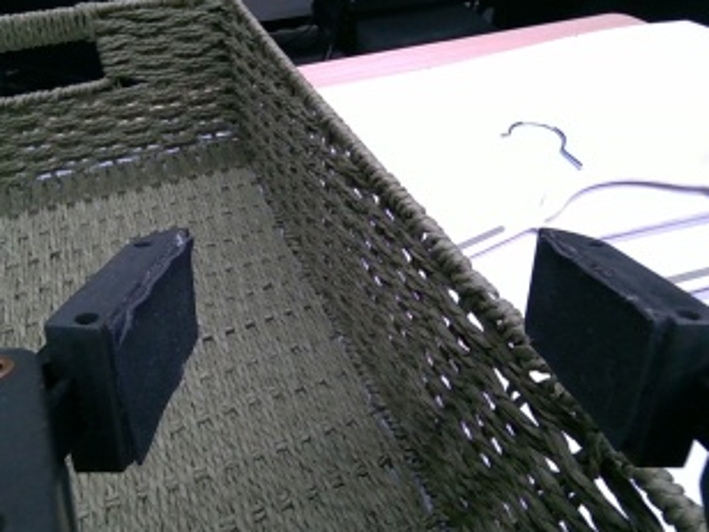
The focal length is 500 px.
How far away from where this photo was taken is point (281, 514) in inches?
8.11

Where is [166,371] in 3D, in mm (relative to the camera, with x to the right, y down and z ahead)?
(-35, 20, 90)

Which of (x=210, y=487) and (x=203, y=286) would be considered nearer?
(x=210, y=487)

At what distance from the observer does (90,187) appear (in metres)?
0.352

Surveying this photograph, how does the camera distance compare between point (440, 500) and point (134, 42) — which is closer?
point (440, 500)

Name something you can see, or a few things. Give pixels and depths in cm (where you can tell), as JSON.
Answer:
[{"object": "white table", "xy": [673, 90], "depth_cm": 52.2}, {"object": "pale hanger", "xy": [638, 199]}]

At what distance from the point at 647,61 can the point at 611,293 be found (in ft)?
2.031

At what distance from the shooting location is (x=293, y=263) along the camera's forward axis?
308 mm

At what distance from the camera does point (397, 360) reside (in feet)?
0.688

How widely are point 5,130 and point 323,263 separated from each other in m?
0.242

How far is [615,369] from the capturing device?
0.264 ft

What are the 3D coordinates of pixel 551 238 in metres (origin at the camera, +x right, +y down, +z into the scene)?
(0.039, -0.005, 0.100)

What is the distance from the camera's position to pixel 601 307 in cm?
8.3

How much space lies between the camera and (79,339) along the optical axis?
0.069 meters

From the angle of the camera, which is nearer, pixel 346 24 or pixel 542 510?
pixel 542 510

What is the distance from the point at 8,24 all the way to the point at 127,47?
2.65 inches

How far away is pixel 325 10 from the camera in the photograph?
1.199 meters

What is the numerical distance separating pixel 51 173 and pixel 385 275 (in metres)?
0.291
